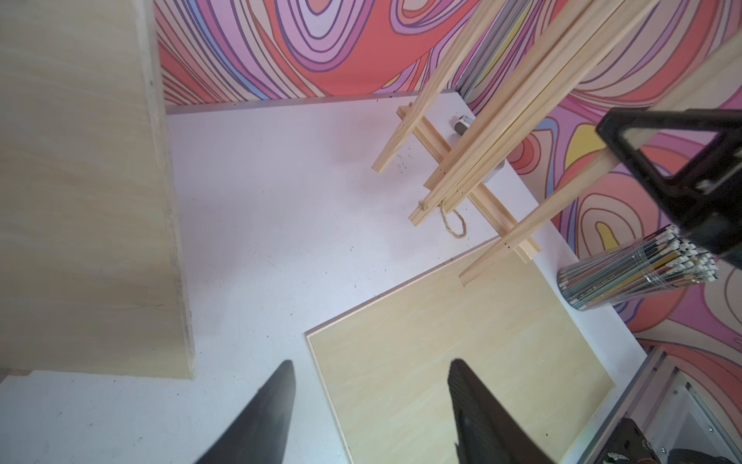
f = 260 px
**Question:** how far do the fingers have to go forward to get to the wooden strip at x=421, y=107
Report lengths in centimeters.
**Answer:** 25.3 centimeters.

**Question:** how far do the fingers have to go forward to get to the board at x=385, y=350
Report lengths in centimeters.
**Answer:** 18.5 centimeters.

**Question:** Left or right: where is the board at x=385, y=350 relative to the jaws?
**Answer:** Right.

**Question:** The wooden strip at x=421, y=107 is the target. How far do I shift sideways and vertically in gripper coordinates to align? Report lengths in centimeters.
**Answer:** Right: 5.5 centimeters, up: 7.0 centimeters.

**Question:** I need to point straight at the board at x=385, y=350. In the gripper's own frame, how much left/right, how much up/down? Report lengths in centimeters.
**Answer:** Right: 1.7 centimeters, down: 21.4 centimeters.

